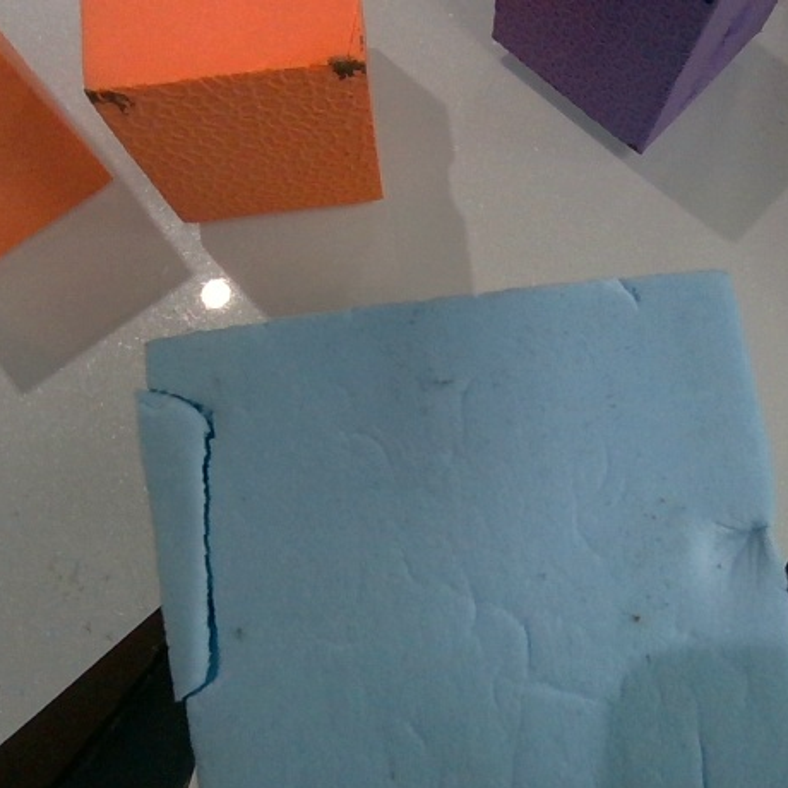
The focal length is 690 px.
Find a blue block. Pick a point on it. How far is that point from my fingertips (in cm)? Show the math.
Where the fingertips would meet: pixel (480, 565), depth ≈ 10.2 cm
Blue block: pixel (473, 569), depth ≈ 6.9 cm
Ahead = object depth − fingertip depth = 6.9 − 10.2 = -3.3 cm
Right of the fingertips ≈ -0.4 cm
Down from the fingertips ≈ -0.6 cm
Total distance = √(ahead² + right² + down²) = √((-3.3)² + (-0.4)² + (-0.6)²) = 3.4 cm
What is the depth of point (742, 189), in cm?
20.8
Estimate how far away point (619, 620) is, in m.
0.069
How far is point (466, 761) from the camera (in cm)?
6.6
